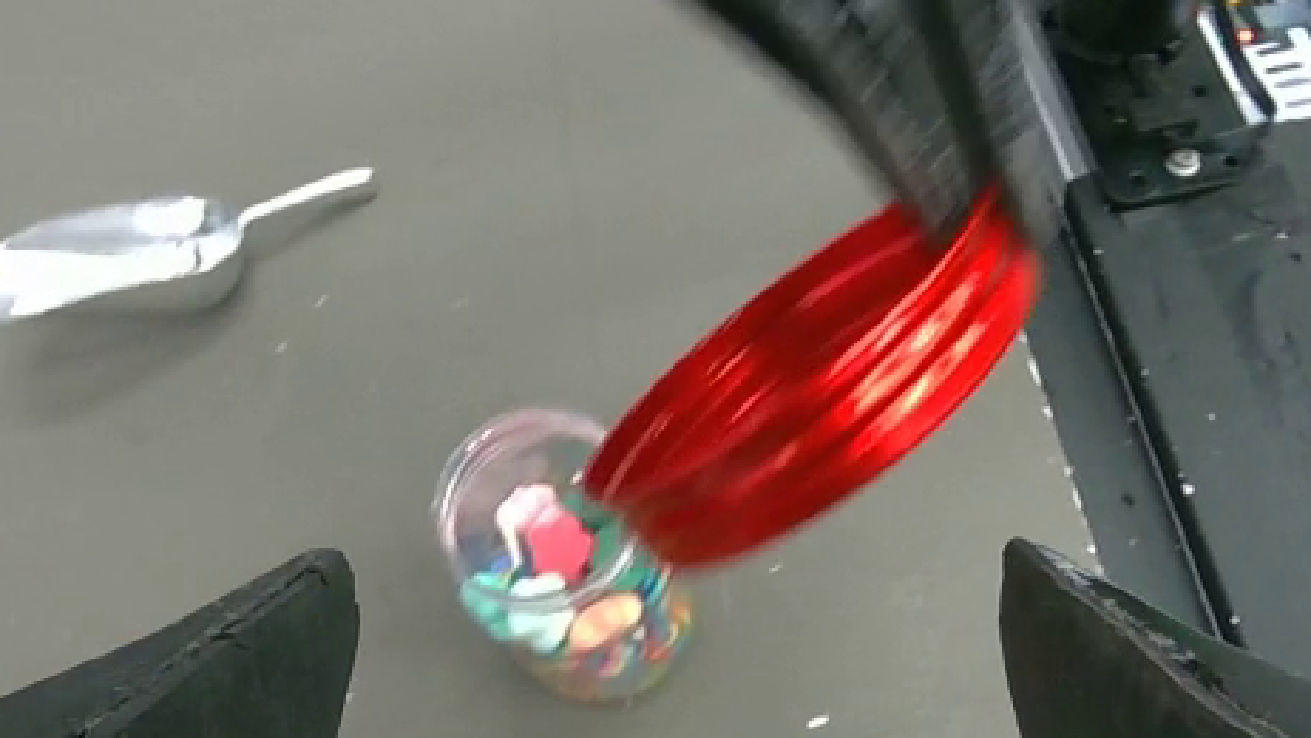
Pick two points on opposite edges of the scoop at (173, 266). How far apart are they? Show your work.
True size ~ 5.1 cm
Endpoints: (164, 200), (180, 309)
Size in the image = sqrt((180 - 164)**2 + (309 - 200)**2) = 110 px
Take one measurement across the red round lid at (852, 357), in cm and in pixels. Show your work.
True size ~ 5.8 cm
Endpoints: (636, 531), (1015, 228)
Size in the image = sqrt((1015 - 636)**2 + (531 - 228)**2) = 485 px
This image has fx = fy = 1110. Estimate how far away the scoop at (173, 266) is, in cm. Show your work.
Depth = focal length * true size / size in the image = 1110 * 5.1 / 110 = 51.5 cm
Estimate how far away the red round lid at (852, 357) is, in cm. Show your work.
Depth = focal length * true size / size in the image = 1110 * 5.8 / 485 = 13.3 cm
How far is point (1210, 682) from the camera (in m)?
0.10
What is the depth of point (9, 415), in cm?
51.7
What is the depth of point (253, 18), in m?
0.60
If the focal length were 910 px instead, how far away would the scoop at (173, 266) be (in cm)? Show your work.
Depth = focal length * true size / size in the image = 910 * 5.1 / 110 = 42.2 cm
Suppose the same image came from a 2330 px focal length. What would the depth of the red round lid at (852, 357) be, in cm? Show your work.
Depth = focal length * true size / size in the image = 2330 * 5.8 / 485 = 27.9 cm
